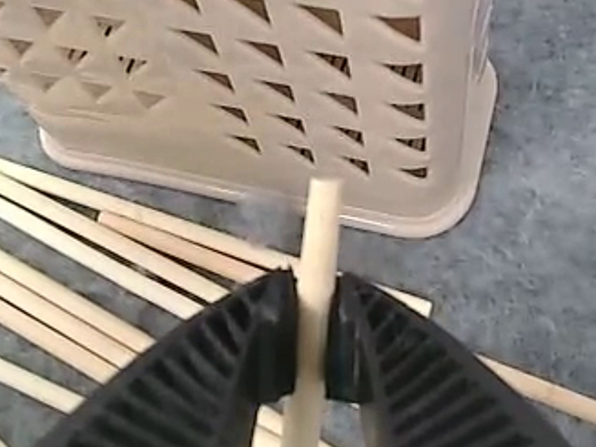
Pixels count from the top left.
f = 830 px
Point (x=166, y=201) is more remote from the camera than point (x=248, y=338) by 14.4 cm.
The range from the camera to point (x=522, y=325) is 22.5 cm.
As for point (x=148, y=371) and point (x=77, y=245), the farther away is point (x=77, y=245).
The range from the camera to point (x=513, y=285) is 23.0 cm.
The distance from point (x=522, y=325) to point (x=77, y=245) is 13.2 cm.
